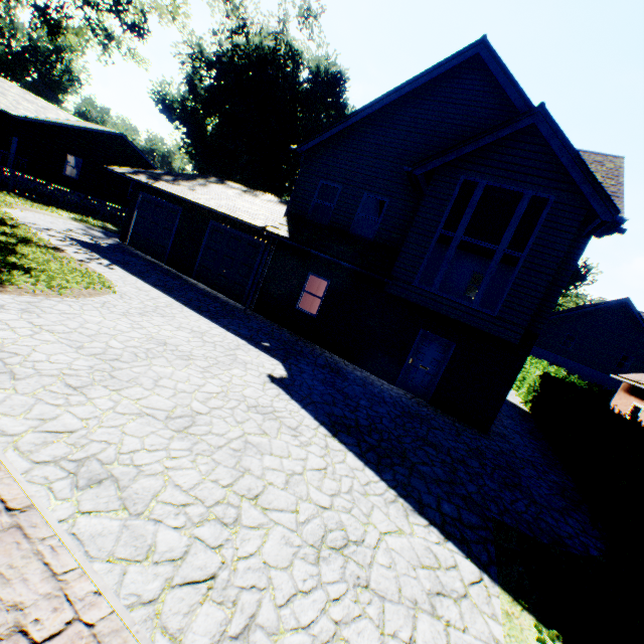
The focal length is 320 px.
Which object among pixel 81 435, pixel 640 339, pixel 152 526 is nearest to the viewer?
pixel 152 526

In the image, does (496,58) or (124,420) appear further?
(496,58)

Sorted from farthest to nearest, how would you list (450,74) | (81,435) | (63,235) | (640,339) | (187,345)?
(640,339)
(63,235)
(450,74)
(187,345)
(81,435)

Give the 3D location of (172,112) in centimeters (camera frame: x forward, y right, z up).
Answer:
(3909, -1814, 2547)

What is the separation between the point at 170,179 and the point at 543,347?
3878cm

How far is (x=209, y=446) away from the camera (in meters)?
4.70

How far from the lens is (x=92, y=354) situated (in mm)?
5816

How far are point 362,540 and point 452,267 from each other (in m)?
18.7

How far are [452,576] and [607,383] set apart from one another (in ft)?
132

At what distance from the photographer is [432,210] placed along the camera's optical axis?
9.93m

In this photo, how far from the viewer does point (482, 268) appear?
760 inches

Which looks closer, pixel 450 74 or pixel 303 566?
pixel 303 566

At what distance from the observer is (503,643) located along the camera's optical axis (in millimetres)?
3494

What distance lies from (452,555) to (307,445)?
8.65ft

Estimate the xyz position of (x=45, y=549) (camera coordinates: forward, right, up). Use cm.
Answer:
(268, -230, -190)

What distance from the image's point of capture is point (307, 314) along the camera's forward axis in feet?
42.8

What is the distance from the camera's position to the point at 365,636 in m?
3.01

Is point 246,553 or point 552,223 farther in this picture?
point 552,223

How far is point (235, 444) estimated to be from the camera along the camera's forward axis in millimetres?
4973

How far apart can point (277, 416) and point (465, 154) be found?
8706 mm

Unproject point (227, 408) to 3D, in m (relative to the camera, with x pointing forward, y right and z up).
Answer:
(5.87, -1.72, -1.57)

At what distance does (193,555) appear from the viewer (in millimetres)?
3107

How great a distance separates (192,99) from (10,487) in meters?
44.8
